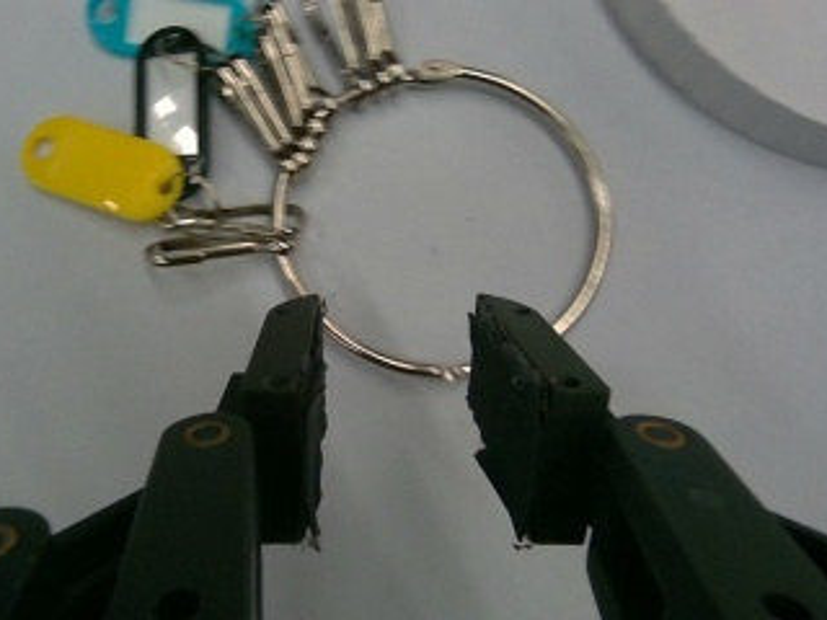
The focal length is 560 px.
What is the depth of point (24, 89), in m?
0.16
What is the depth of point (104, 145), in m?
0.15
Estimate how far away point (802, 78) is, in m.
0.15
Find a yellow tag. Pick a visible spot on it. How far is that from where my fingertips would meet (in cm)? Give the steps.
Where the fingertips would meet: pixel (394, 342), depth ≈ 11.2 cm
Yellow tag: pixel (91, 164), depth ≈ 14.9 cm
Ahead = object depth - fingertip depth = 14.9 - 11.2 = 3.7 cm
Right of the fingertips ≈ -7.8 cm
Down from the fingertips ≈ -4.5 cm
Distance = √(ahead² + right² + down²) = √(3.7² + (-7.8)² + (-4.5)²) = 9.7 cm
